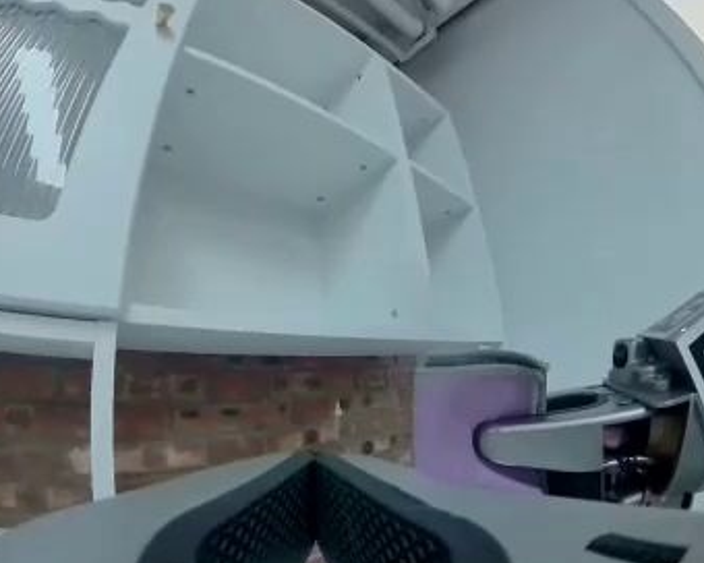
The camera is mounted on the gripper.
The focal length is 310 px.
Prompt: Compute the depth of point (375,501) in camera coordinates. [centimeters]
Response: 7.0 centimeters.

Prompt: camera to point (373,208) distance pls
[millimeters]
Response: 589 millimeters.

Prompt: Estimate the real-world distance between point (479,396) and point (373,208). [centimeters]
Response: 45.2 centimeters.

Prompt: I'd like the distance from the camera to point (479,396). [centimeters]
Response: 19.3 centimeters.

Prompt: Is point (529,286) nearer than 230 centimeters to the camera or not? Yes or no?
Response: Yes.

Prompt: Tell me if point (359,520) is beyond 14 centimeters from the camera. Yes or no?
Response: No.

